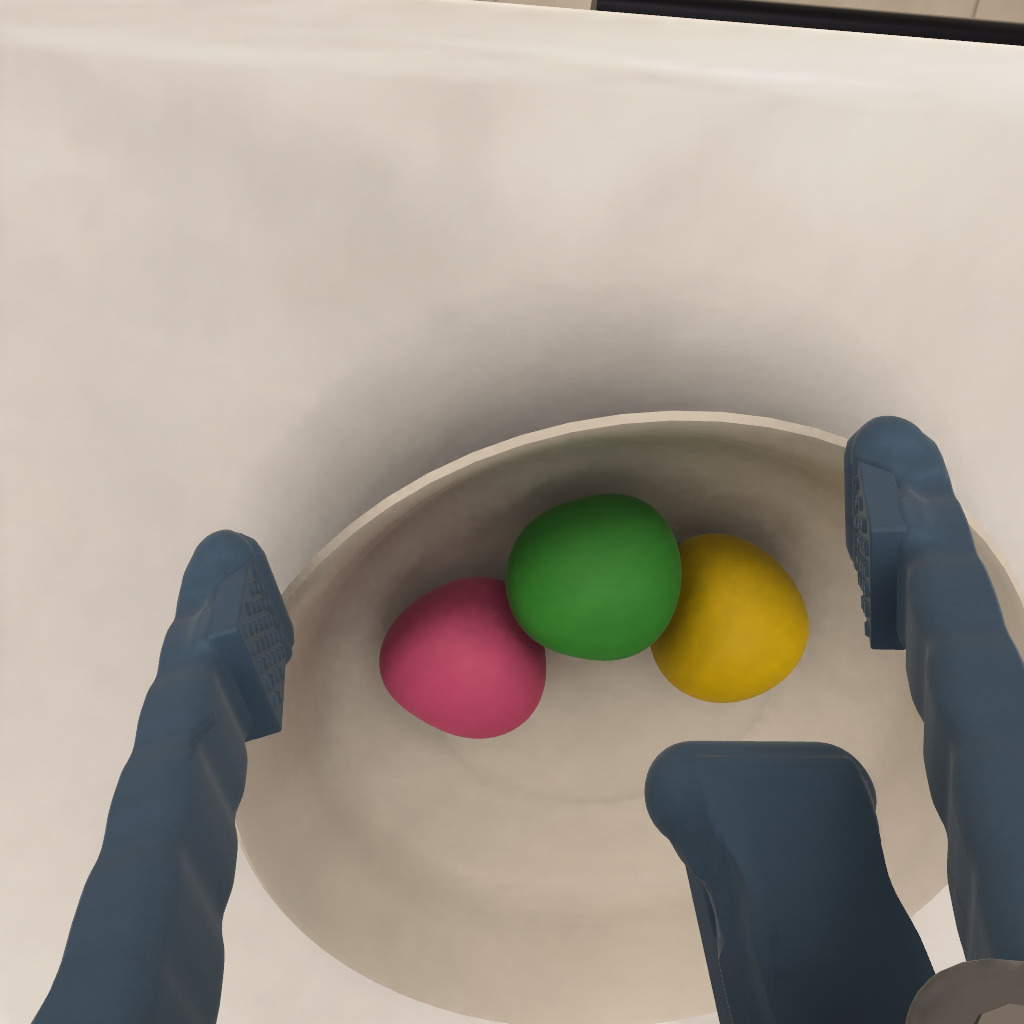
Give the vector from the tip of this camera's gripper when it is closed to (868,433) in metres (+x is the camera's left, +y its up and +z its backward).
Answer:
(-0.060, 0.021, 0.024)

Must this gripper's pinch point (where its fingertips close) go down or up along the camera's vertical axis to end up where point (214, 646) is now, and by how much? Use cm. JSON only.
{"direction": "down", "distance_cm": 1.9}

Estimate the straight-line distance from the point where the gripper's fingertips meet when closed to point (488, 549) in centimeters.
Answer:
7.9

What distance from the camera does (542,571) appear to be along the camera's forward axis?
217mm

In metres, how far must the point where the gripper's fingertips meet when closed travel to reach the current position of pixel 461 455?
0.08

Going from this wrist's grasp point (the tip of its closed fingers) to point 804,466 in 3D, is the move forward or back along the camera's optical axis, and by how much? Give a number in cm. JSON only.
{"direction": "forward", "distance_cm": 4.4}

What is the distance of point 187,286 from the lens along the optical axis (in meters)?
0.22

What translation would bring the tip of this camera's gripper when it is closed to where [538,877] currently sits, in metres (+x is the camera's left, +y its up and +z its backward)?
(-0.002, -0.138, -0.135)

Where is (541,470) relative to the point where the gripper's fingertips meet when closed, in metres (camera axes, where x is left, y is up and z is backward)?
(0.000, 0.018, -0.055)

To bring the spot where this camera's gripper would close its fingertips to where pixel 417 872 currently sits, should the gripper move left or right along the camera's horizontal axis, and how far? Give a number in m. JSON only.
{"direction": "left", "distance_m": 0.044}

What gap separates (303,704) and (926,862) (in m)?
0.21

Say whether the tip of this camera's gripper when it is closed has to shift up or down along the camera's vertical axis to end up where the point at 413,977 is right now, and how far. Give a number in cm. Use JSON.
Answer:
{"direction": "down", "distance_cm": 15.7}

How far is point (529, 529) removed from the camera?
227 mm

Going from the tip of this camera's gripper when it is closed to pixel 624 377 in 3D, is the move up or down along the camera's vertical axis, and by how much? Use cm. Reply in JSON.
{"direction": "up", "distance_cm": 4.7}

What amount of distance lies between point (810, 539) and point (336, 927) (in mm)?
202

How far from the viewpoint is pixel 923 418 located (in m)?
0.25

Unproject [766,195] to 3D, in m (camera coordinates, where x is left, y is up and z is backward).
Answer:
(-0.070, 0.087, -0.218)

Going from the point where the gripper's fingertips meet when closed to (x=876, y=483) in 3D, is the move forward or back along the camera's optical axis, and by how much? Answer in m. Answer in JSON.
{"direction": "back", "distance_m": 0.034}

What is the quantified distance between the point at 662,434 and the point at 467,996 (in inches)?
8.43

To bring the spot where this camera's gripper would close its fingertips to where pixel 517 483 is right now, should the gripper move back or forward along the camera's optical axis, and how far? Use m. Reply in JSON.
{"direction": "forward", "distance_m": 0.057}
